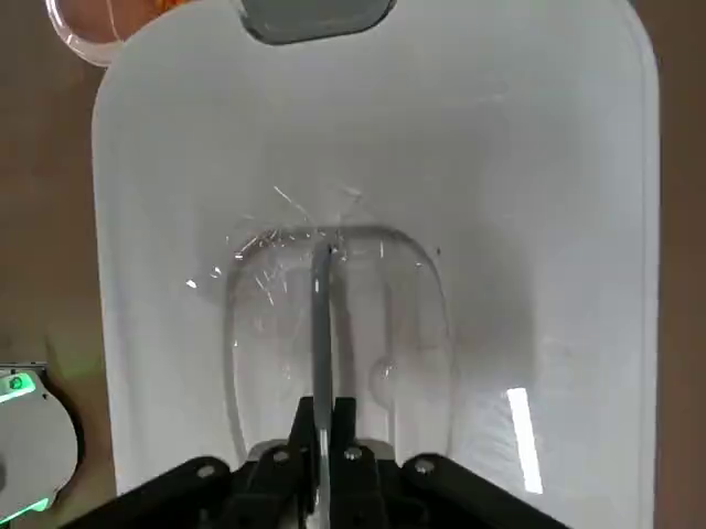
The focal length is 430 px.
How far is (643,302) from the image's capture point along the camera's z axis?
0.150m

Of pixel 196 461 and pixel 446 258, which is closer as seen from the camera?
pixel 196 461

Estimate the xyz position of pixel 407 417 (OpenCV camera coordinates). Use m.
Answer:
(0.021, 0.060, 0.169)

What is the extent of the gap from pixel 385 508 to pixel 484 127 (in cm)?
13.2

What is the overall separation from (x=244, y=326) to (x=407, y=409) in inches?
2.94

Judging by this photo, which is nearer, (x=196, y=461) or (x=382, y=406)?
(x=196, y=461)

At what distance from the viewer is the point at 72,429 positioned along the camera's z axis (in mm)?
542

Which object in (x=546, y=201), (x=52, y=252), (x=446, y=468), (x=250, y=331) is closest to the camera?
(x=446, y=468)

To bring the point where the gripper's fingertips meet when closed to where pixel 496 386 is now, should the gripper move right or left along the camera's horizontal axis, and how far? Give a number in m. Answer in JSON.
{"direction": "right", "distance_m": 0.063}

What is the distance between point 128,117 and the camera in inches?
6.78

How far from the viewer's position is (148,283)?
0.180 m

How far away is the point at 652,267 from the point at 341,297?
0.113m

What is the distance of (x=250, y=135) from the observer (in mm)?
172

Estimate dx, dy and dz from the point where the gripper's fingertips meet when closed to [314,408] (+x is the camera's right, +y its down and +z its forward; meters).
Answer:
(-0.005, -0.007, -0.012)

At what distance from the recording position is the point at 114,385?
179 millimetres

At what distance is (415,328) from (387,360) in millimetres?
17

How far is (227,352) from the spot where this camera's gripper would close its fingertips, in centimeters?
5.4

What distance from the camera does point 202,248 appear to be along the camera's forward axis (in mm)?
179

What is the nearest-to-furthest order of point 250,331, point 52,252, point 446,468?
point 446,468, point 250,331, point 52,252

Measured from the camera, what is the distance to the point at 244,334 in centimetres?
17.8

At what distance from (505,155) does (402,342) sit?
81 mm

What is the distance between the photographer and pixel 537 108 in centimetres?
15.4

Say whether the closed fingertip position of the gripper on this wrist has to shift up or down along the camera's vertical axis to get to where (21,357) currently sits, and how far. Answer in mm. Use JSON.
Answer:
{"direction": "down", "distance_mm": 66}

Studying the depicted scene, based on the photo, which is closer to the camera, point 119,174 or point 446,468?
point 446,468

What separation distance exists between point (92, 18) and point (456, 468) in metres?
0.385

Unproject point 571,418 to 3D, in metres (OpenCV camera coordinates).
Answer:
(0.081, 0.056, 0.157)

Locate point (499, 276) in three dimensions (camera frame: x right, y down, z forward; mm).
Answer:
(55, 4, 161)
